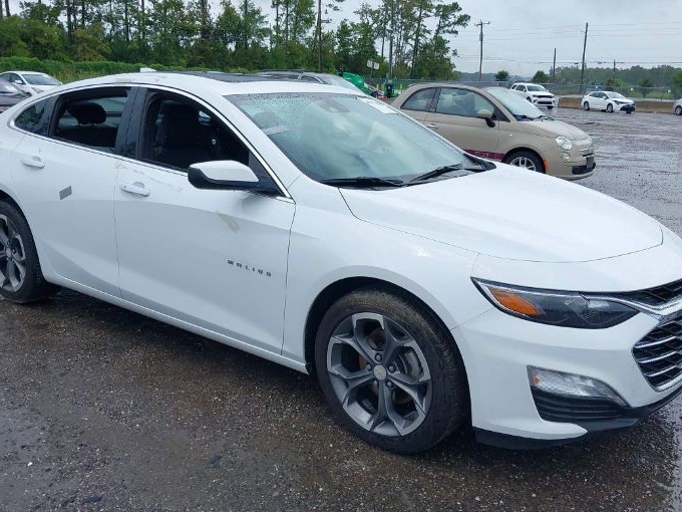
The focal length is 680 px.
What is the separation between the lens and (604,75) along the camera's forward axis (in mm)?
71520

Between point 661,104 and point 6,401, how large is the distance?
5534 centimetres

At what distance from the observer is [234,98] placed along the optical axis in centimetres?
375

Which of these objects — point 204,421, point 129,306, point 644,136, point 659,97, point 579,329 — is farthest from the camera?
point 659,97

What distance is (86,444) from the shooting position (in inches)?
126

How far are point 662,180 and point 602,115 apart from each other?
3014cm

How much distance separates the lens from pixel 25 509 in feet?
8.96

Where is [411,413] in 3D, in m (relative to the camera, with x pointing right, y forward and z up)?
(0.32, 3.08, -0.72)

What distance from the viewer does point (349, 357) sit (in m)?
3.23

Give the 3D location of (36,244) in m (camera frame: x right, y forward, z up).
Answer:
(-2.02, 4.53, 0.08)

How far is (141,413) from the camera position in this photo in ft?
11.5

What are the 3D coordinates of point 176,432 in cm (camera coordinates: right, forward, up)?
(-80, 331, -86)

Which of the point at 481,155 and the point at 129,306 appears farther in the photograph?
the point at 481,155

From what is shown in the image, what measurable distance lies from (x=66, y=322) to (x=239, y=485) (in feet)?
7.65

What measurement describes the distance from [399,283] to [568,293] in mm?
689

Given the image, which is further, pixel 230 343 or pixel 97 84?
pixel 97 84

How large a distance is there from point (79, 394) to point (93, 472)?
797 mm

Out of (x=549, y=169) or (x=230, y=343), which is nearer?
(x=230, y=343)

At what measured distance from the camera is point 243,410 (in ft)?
11.6

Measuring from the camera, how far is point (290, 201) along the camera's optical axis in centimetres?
329

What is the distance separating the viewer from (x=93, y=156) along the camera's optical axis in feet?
13.7

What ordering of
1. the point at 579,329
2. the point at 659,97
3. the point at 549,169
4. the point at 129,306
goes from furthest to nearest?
1. the point at 659,97
2. the point at 549,169
3. the point at 129,306
4. the point at 579,329

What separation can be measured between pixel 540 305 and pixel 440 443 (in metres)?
0.96
